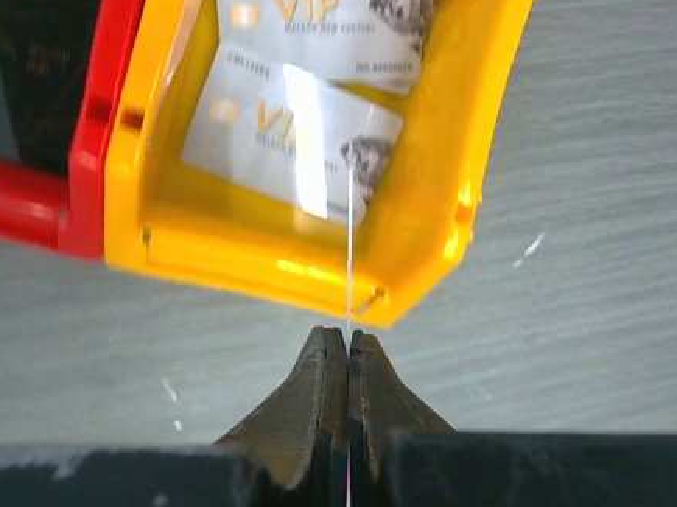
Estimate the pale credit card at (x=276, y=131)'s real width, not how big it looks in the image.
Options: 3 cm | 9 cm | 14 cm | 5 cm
5 cm
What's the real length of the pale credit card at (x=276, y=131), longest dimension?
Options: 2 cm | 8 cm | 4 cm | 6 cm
8 cm
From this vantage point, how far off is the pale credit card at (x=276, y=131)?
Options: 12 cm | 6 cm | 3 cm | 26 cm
26 cm
